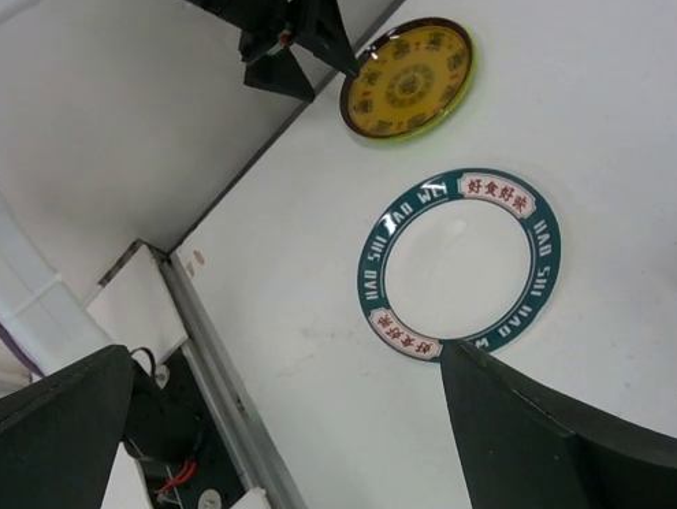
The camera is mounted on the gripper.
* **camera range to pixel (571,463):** 0.08 metres
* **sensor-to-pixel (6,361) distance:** 0.75 metres
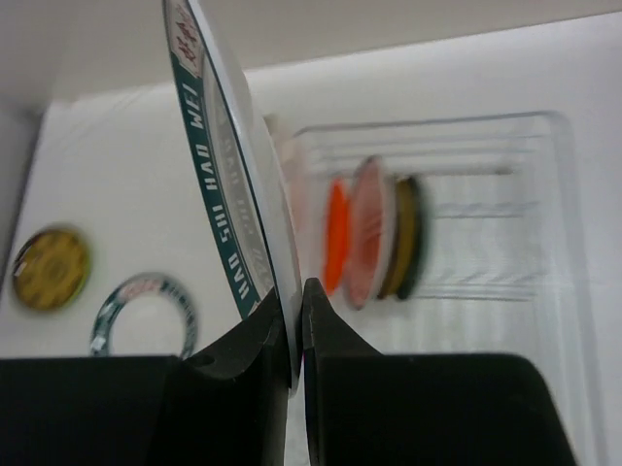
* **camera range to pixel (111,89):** 0.73 metres
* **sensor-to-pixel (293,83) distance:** 0.64 metres
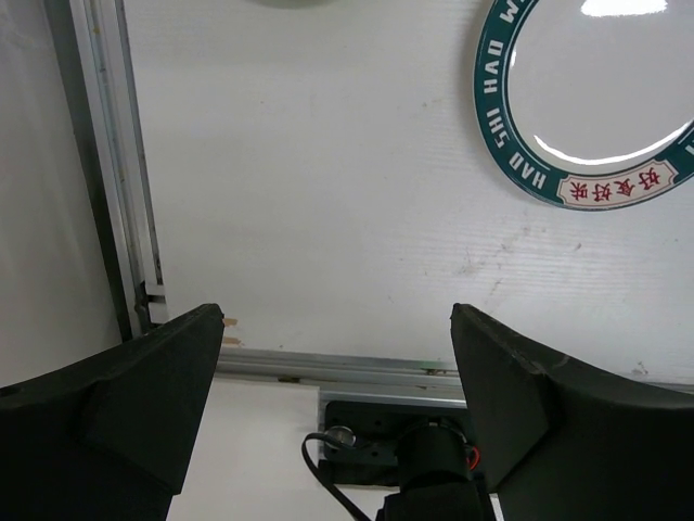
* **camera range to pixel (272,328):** 0.36 metres
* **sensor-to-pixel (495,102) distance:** 0.27 metres
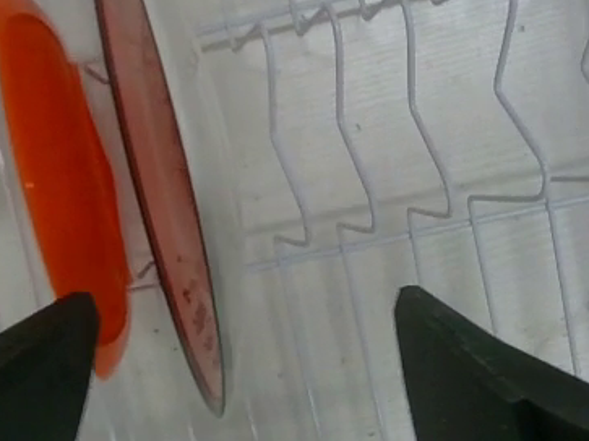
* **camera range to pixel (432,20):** 0.30 metres
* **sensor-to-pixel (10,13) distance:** 0.19 metres
